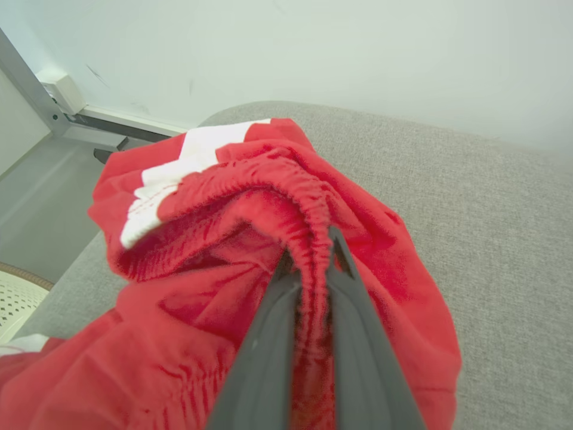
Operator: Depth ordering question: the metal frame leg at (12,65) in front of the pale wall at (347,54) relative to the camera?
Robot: No
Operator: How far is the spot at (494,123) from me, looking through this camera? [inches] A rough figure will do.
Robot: Measured from the camera, the spot at (494,123) is 15 inches away.
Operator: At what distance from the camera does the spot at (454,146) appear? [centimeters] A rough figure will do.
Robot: The camera is separated from the spot at (454,146) by 21 centimeters.
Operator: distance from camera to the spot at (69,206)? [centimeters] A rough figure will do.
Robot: The estimated depth of the spot at (69,206) from the camera is 69 centimeters.
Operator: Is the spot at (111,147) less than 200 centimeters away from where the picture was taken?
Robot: Yes
